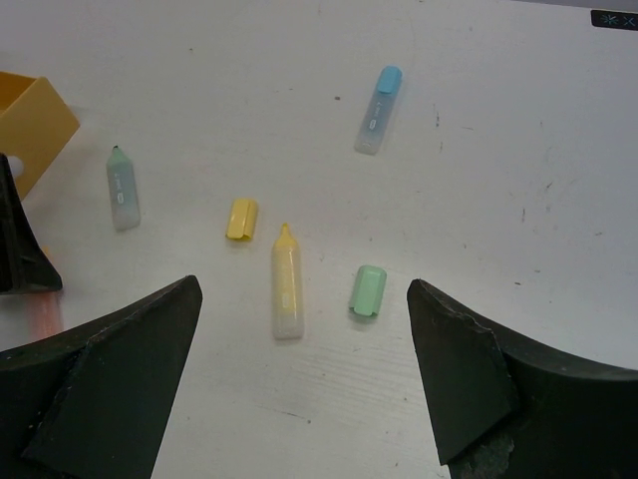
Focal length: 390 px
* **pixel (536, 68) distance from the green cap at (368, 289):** 0.337 meters
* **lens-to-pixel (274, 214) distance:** 0.368 meters
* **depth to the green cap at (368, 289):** 0.316 meters
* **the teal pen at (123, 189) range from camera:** 0.377 meters
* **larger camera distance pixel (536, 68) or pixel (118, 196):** pixel (536, 68)
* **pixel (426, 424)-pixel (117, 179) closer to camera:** pixel (426, 424)
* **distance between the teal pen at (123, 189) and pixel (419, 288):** 0.337 meters
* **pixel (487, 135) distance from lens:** 0.397 meters
